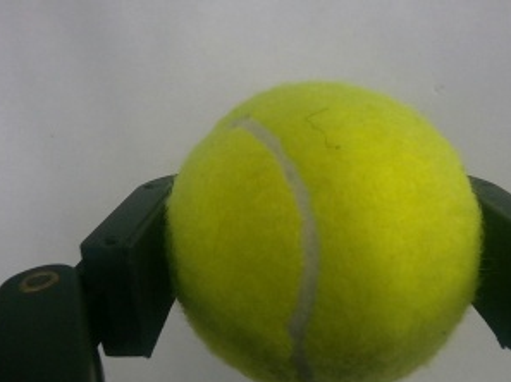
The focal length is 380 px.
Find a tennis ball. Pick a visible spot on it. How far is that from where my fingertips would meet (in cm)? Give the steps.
Where the fingertips would meet: at (316, 228), depth ≈ 11.2 cm
Tennis ball: at (324, 210), depth ≈ 6.5 cm
Forward = object depth - fingertip depth = 6.5 - 11.2 = -4.7 cm
Right of the fingertips ≈ -0.2 cm
Down from the fingertips ≈ -0.6 cm
Distance = √(forward² + right² + down²) = √((-4.7)² + (-0.2)² + (-0.6)²) = 4.7 cm
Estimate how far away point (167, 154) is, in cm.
17.6
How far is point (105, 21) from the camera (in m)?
0.181
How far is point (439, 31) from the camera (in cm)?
17.9
